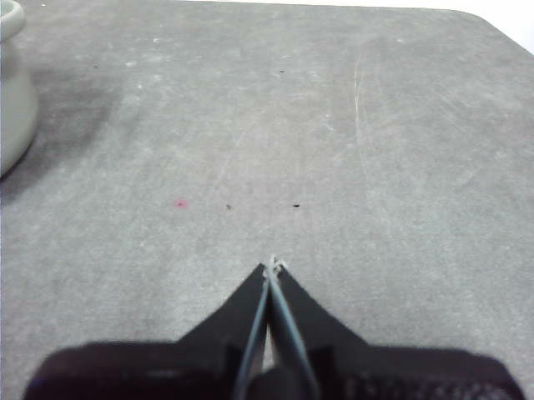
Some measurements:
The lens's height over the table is 20.1 cm.
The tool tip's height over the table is 9.2 cm.
